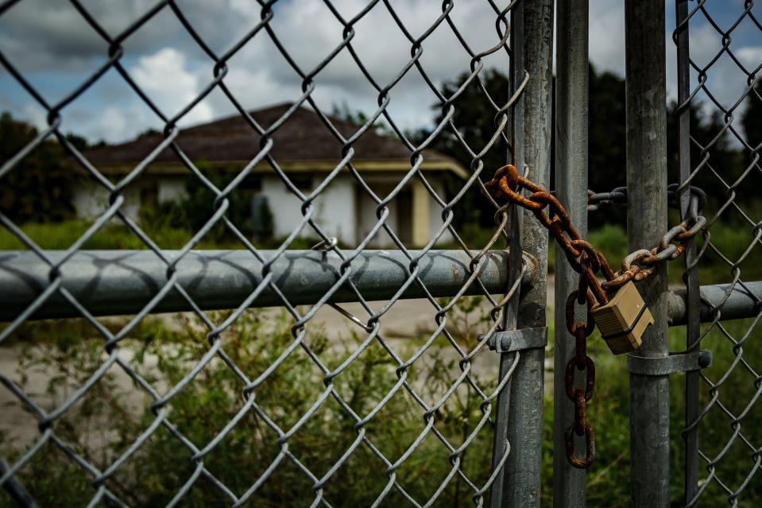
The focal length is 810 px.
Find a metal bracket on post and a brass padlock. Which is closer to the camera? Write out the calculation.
Metal bracket on post: at (669, 363), depth ~ 82.2 cm
Brass padlock: at (623, 319), depth ~ 74.2 cm
Comparison: 74.2 < 82.2
Answer: brass padlock
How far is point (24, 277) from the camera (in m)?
0.560
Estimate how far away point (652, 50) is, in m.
0.813
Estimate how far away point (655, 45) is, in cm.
81.2
